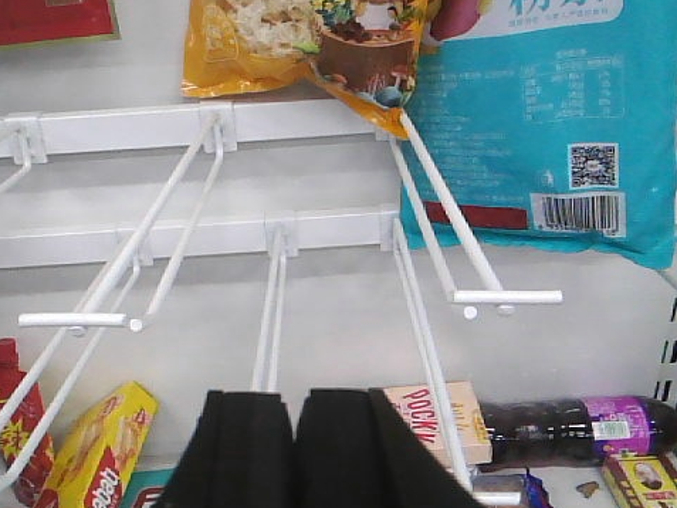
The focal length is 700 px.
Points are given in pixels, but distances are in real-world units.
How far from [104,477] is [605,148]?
454mm

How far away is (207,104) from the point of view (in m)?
0.525

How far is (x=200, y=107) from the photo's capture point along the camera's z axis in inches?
20.54

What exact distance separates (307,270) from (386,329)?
0.331 ft

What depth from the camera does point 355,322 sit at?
660 mm

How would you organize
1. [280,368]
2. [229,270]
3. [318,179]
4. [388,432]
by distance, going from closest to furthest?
[388,432] < [318,179] < [229,270] < [280,368]

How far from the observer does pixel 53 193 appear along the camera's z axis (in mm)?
574

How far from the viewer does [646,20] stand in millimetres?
406

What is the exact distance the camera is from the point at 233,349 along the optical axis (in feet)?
2.186

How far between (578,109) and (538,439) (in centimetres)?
35.5

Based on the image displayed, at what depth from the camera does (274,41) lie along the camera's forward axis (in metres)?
0.463

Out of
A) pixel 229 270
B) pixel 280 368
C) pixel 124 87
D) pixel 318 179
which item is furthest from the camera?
pixel 280 368

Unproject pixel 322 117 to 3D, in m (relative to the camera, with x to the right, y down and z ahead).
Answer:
(-0.011, -0.104, 0.530)

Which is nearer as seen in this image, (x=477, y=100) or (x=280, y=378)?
(x=477, y=100)

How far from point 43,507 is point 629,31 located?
56.4 cm

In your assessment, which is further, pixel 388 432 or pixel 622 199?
pixel 622 199

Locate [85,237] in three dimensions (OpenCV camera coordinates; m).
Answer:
(-0.210, -0.013, 0.569)

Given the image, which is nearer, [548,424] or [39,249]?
[39,249]

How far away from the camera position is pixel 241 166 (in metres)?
0.572

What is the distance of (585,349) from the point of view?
695 mm

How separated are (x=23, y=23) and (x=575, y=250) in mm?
409

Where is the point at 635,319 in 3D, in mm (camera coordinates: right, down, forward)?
(281, 63, 684)

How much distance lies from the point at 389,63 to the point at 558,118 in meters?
0.111
